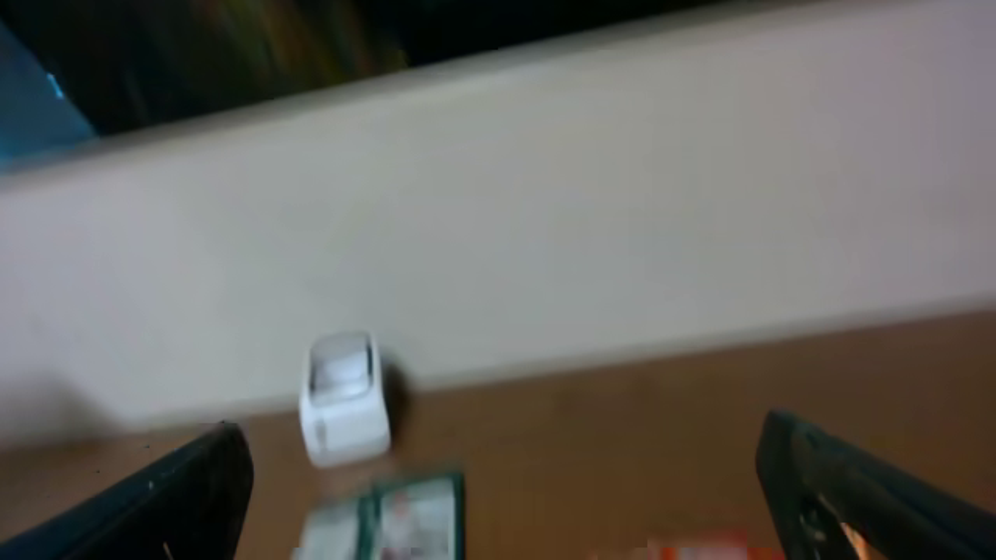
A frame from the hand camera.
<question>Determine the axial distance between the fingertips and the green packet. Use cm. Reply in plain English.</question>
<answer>21.5 centimeters more.</answer>
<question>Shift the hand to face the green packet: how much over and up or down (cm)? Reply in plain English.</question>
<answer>Adjust 7.8 centimeters left and 27.8 centimeters down.</answer>
